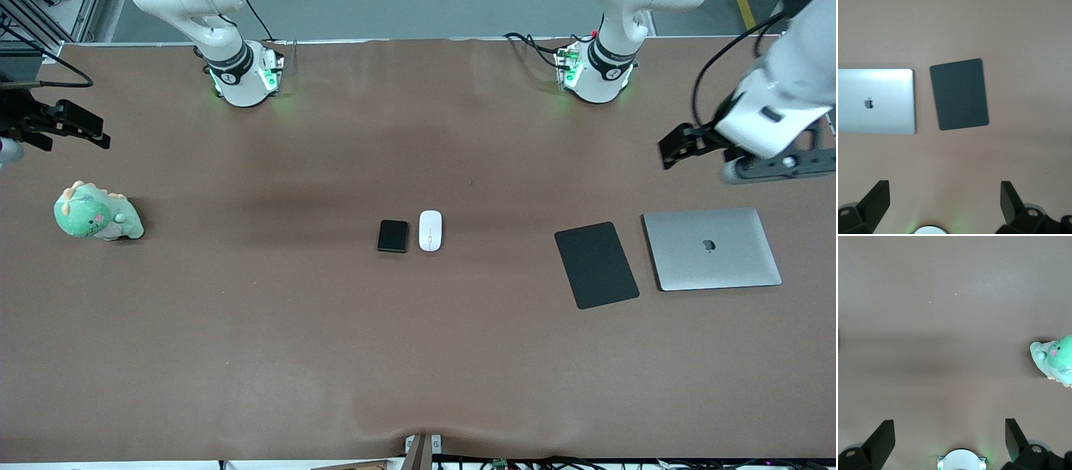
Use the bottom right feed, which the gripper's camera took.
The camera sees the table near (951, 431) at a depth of 27.5 inches.
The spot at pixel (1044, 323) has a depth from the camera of 23.0 inches.
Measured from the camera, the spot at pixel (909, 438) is 28.2 inches away.
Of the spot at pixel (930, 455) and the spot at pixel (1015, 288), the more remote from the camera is the spot at pixel (930, 455).
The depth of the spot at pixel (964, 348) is 24.4 inches.
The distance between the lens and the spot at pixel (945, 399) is 26.3 inches.
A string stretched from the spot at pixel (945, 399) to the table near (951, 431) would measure 5.2 inches.
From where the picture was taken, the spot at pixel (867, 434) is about 28.5 inches away.
